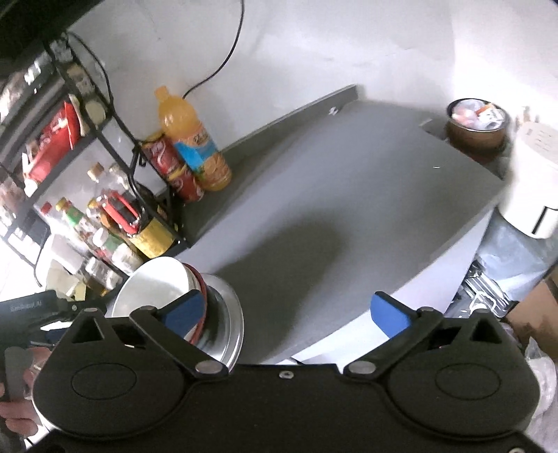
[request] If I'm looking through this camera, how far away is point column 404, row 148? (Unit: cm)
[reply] around 46.8 cm
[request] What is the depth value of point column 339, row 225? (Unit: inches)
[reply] around 16.2 in
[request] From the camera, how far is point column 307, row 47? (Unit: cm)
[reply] around 51.7 cm
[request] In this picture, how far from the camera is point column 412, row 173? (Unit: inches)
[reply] around 16.6 in
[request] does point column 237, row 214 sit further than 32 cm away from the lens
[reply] yes
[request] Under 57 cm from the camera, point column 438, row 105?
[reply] no
